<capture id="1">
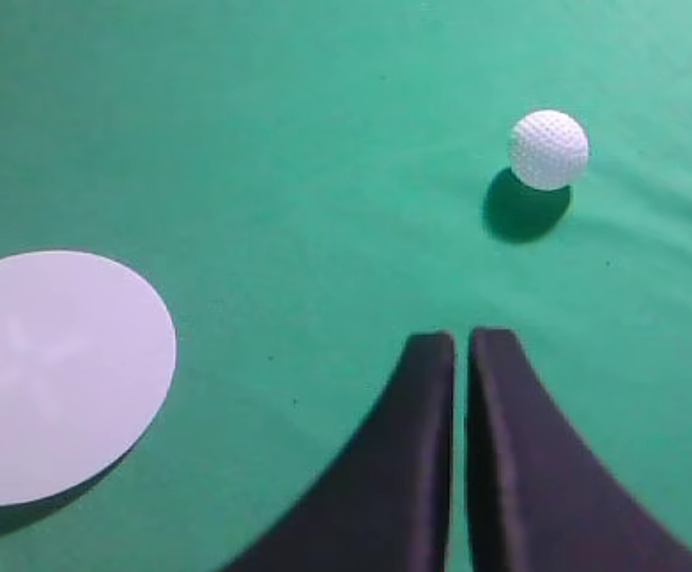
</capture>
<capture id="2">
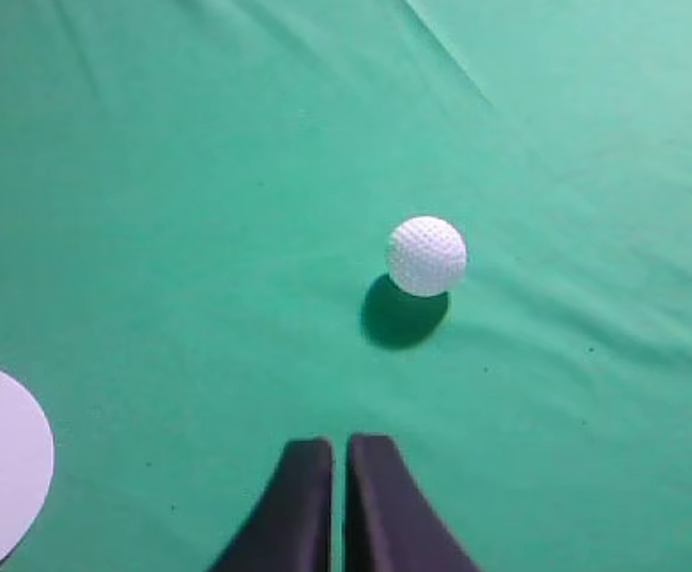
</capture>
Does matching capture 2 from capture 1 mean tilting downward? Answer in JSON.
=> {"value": "no"}
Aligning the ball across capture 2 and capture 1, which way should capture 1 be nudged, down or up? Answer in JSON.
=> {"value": "down"}
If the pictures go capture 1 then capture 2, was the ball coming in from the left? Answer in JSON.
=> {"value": "no"}
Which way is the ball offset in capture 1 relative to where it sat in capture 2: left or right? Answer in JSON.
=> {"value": "right"}
